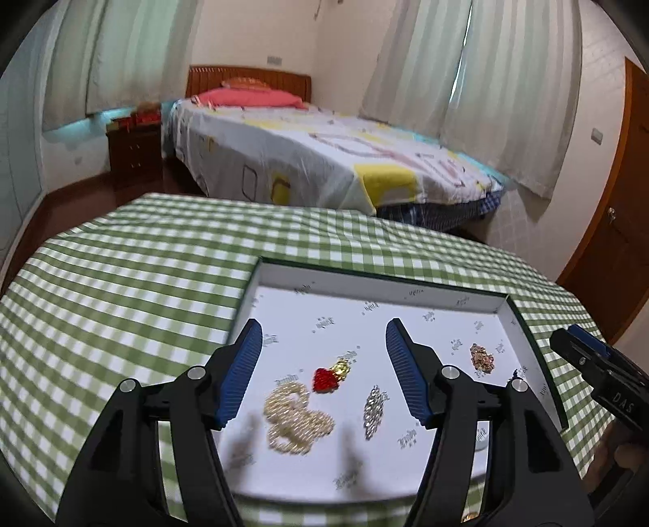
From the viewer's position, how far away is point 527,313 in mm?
315

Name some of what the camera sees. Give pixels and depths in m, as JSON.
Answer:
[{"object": "tray", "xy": [512, 320], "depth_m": 0.260}]

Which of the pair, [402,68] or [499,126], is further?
[402,68]

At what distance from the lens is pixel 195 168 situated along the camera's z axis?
1.186 m

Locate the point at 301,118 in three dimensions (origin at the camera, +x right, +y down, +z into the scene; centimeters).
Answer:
(-11.7, -72.5, 112.1)

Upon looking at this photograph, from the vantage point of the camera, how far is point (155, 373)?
15.7cm

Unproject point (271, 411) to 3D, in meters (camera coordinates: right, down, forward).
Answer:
(-0.038, 0.107, 0.154)

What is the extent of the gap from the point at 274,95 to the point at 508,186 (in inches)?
75.81

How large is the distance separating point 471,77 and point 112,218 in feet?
6.523

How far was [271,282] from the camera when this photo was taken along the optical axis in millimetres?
263

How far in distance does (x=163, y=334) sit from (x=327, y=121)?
136.0 centimetres

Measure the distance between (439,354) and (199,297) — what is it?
0.255 metres

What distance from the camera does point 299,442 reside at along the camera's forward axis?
13.9 cm

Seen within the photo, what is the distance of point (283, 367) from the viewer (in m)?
0.193

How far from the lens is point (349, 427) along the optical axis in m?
0.159

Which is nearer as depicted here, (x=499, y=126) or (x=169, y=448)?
(x=169, y=448)

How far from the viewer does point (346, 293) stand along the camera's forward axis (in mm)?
271

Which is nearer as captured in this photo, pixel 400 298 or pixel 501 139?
pixel 400 298
